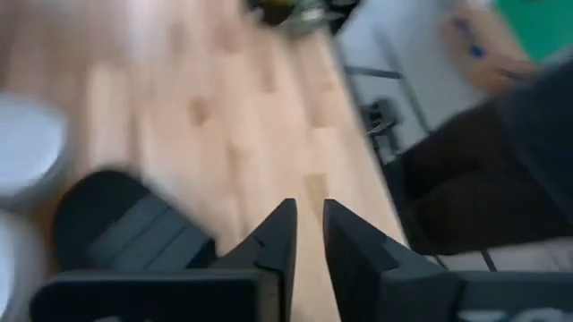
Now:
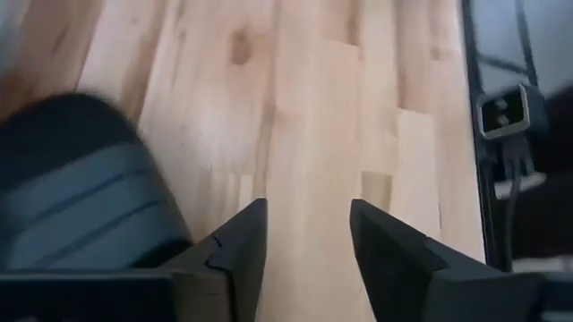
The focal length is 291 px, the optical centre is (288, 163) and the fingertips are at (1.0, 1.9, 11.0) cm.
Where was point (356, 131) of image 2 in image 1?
[290, 150]
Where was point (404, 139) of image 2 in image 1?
[321, 148]
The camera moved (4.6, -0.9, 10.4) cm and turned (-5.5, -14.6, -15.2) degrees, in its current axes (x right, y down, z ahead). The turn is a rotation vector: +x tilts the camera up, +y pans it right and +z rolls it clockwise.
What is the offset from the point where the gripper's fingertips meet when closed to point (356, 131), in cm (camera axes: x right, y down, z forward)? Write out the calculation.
Match in image 1: (290, 150)
Lens distortion: small
Without the rotation = (290, 150) rotated by (5.5, 14.6, 15.2) degrees = (373, 132)
Shift in x = 373 - 356 = 17 px
Pixels from centre = 373 - 288 = 85 px
Depth = (focal length * move right - pixels from centre * move ahead) / shift = (291 * 4.6 - 85 * 10.4) / 17 = (1338.6 - 884) / 17 = 454.6 / 17 = 26.7 cm
Right of the camera = (x - centre x) * depth / focal length = (356 - 288) * 26.7 / 291 = 6.2 cm
Down from the camera = (y - centre y) * depth / focal length = (131 - 163) * 26.7 / 291 = -2.9 cm
From the fingertips = (right, down, depth) - fingertips = (6.2, -2.9, 26.7) - (1.0, 1.9, 11.0) = (5.2, -4.8, 15.7) cm
Between the fingers? no
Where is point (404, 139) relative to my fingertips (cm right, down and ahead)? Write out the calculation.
Match in image 1: (321, 148)
Lens distortion: small
Without the rotation = (321, 148) rotated by (5.5, 14.6, 15.2) degrees = (407, 138)
Shift in x = 407 - 404 = 3 px, too small to triangulate
Depth ~ 28.2 cm
Right of the camera = (x - centre x) * depth / focal length = (404 - 288) * 28.2 / 291 = 11.2 cm
Down from the camera = (y - centre y) * depth / focal length = (139 - 163) * 28.2 / 291 = -2.3 cm
From the fingertips = (right, down, depth) - fingertips = (11.2, -2.3, 28.2) - (1.0, 1.9, 11.0) = (10.2, -4.2, 17.2) cm
Between the fingers? no
